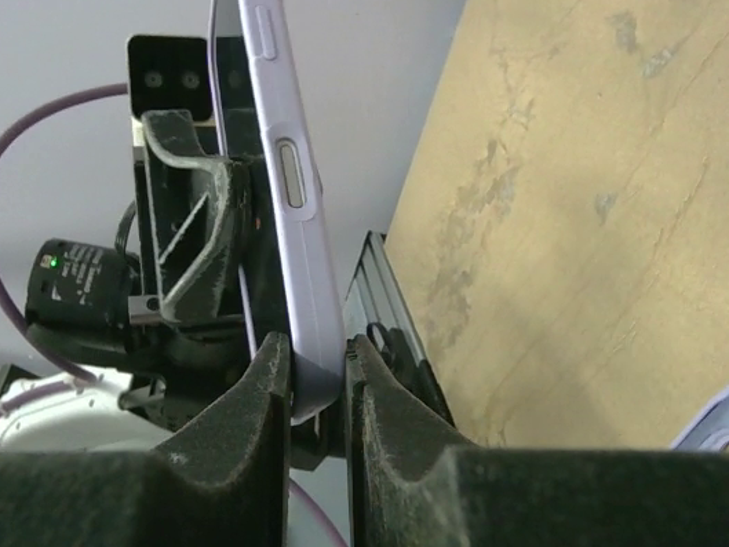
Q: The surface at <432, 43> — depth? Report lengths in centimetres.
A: ~60.9 cm
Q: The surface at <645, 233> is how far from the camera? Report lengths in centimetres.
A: ~27.2 cm
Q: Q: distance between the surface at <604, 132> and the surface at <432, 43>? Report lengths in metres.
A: ~0.336 m
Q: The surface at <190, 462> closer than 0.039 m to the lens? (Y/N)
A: N
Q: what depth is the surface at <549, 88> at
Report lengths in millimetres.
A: ~384 mm
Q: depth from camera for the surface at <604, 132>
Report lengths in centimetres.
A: ~31.8 cm
